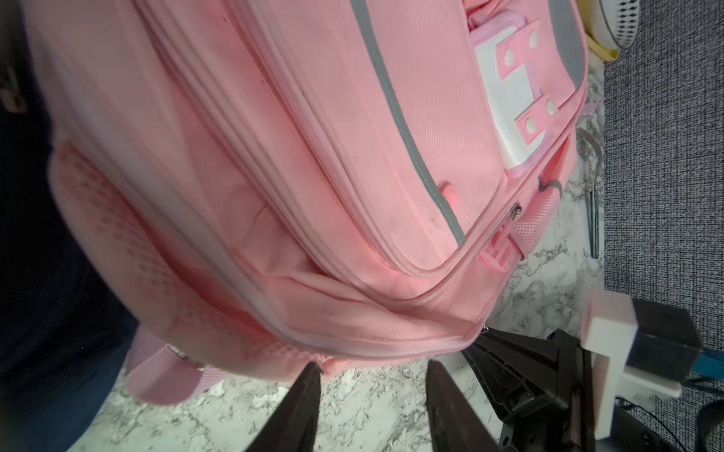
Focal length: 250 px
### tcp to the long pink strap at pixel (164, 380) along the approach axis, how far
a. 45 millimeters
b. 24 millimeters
b

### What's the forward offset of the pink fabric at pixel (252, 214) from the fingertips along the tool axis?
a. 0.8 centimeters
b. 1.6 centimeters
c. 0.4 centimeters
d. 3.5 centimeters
d

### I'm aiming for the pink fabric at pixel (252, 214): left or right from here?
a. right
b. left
b

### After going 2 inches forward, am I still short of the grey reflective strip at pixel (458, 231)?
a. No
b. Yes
b

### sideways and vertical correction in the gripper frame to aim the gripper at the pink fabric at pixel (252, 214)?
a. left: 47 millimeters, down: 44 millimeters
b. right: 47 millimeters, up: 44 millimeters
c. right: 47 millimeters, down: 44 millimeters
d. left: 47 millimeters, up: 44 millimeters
d

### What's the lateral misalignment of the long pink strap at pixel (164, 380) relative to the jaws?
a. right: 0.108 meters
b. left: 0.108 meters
b

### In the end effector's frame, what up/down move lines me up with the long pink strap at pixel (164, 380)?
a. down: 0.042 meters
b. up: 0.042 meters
a

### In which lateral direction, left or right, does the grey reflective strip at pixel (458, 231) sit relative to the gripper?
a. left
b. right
b

